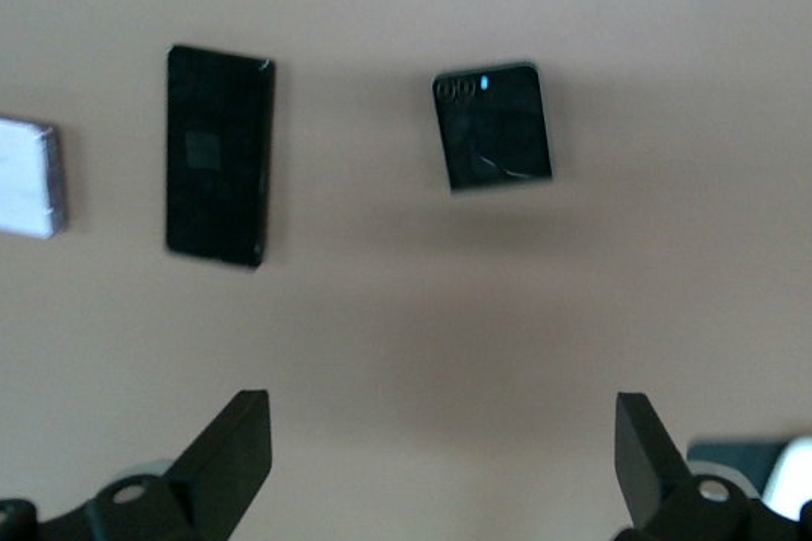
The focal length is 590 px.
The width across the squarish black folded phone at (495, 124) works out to 7.1 centimetres.
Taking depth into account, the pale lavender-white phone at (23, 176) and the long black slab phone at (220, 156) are 14.7 centimetres apart.
